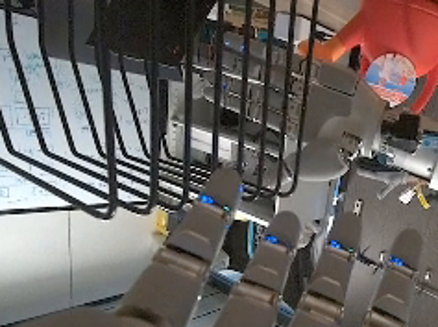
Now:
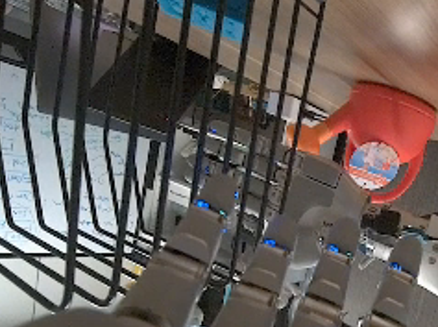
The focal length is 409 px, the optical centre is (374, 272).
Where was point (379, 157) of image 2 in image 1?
[395, 71]
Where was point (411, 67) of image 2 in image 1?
out of view
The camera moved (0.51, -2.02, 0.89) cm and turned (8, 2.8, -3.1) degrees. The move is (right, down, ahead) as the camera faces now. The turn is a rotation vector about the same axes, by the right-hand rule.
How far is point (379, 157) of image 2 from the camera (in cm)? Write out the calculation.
In image 1: (395, 71)
Lens distortion: small, but non-square pixels can throw off triangulation
Depth ≈ 55.2 cm
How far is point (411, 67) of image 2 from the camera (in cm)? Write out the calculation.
In image 1: out of view, so can't triangulate
Depth ≈ 43.2 cm
